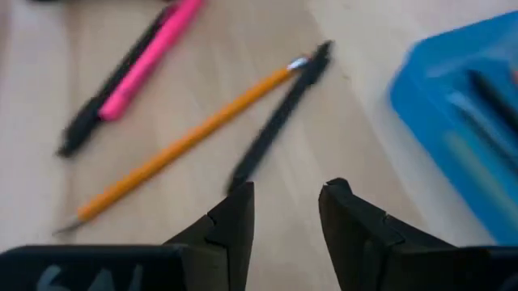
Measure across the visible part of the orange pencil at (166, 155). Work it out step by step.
Real size ≈ 19.0 cm
Edges: (59, 232), (305, 58)
Apparent size = √((305 - 59)² + (232 - 58)²) = 301 px
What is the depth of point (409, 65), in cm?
15.9
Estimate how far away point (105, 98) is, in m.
0.17
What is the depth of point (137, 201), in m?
0.14
